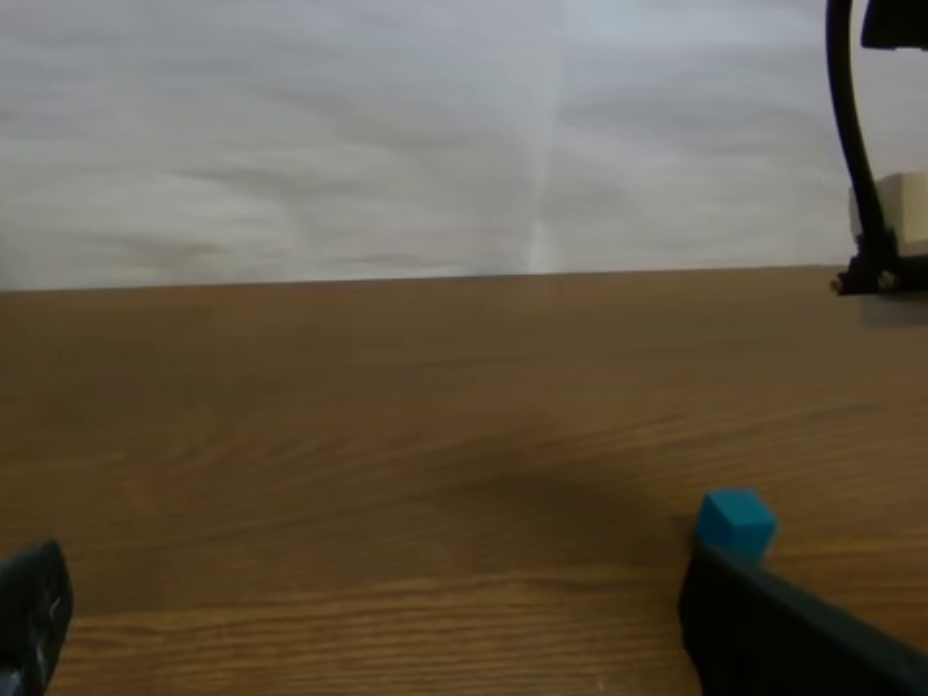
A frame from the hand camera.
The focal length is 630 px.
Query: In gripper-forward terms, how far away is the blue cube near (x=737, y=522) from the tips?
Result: 18.6 cm
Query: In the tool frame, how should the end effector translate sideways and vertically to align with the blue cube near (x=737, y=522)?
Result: Right by 17.5 cm, then down by 14.8 cm
